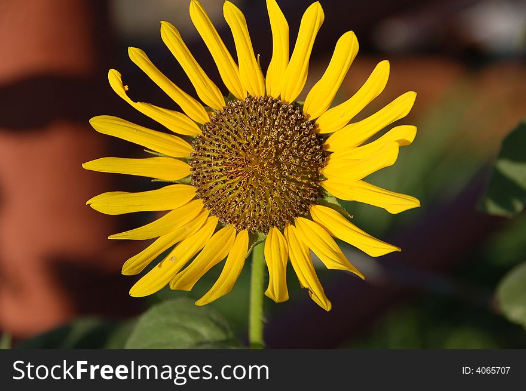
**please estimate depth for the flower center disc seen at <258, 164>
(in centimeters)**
Roughly 33.8 cm

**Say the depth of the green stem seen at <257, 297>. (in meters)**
Roughly 0.323 m

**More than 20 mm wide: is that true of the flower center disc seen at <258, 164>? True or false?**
True

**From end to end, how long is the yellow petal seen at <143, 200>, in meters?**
Roughly 0.041 m

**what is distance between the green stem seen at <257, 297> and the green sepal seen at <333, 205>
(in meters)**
Roughly 0.044 m

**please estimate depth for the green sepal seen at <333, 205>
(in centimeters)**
Roughly 32.8 cm

